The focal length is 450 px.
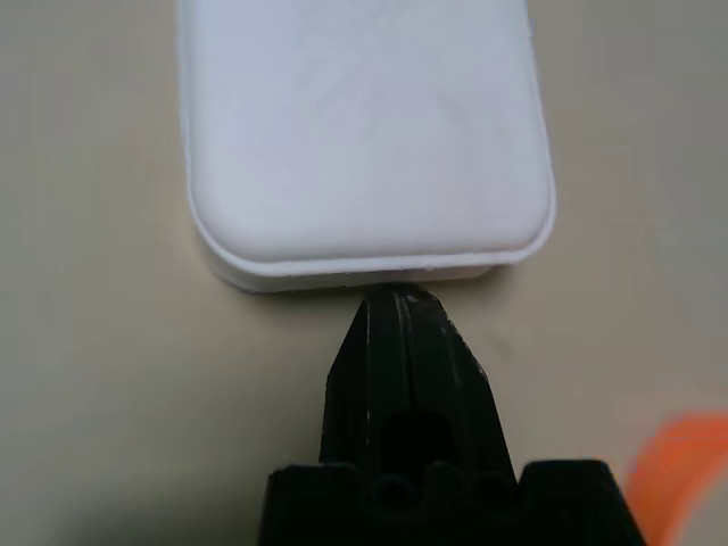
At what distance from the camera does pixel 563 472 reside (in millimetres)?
64

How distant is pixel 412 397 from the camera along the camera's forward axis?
0.079 metres

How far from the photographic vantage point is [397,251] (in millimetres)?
116

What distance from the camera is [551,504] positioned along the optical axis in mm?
60

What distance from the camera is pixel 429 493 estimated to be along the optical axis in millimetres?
61

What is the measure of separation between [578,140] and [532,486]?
5.96 inches

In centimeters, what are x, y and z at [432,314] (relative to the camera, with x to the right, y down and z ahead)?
(1.7, 0.9, 10.0)

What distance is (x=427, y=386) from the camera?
0.081m

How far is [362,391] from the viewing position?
8.2 centimetres

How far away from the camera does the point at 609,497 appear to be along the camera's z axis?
0.062 m

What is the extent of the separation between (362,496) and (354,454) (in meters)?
0.013

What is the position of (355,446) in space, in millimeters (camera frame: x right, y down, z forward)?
(0, 29, 74)

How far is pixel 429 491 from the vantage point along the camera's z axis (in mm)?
61

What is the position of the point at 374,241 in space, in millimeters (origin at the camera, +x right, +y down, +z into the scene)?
(4, -8, 115)

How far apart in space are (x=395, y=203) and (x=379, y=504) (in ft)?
0.250
